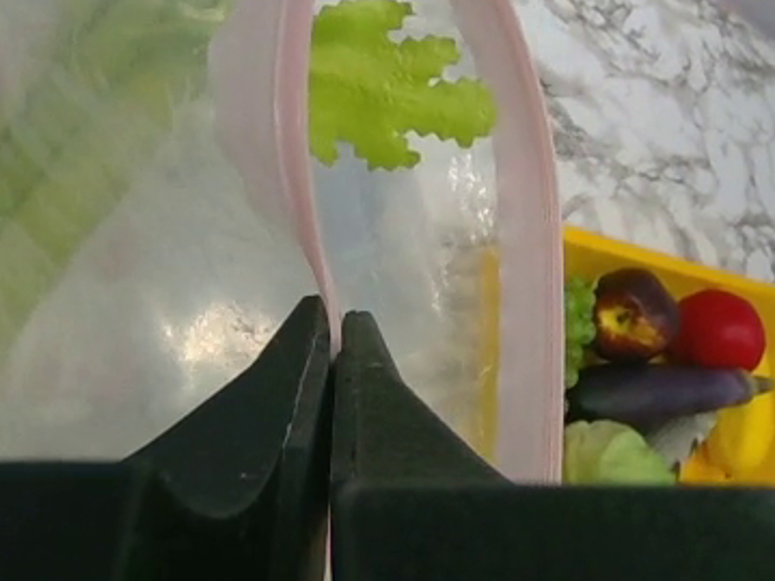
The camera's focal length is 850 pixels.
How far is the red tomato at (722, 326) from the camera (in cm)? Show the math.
True size ≈ 6.4 cm
Endpoints: (714, 366), (729, 295)
Size in the image = √((729 − 714)² + (366 − 295)²) = 73 px
Depth = focal length × true size ÷ size in the image = 850 × 6.4 ÷ 73 = 74.5 cm
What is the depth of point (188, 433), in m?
0.088
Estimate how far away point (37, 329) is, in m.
0.251
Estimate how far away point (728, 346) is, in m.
0.708
